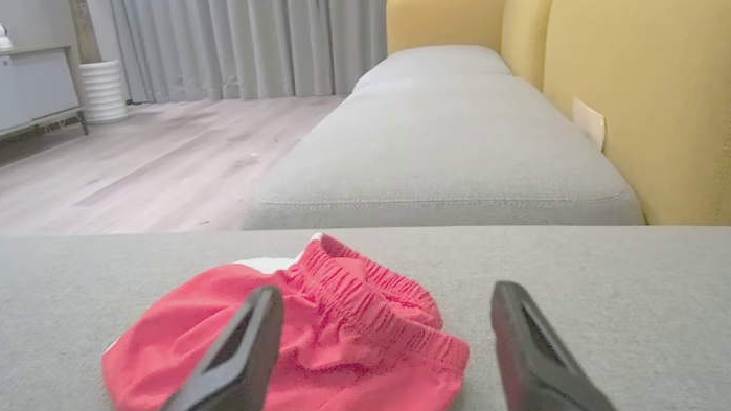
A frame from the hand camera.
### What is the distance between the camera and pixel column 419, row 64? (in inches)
approximately 82.2 in

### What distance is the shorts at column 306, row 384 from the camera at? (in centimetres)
approximately 21.5 cm

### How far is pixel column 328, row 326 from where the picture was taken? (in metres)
approximately 0.229 m

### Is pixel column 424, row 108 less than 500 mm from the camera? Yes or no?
no

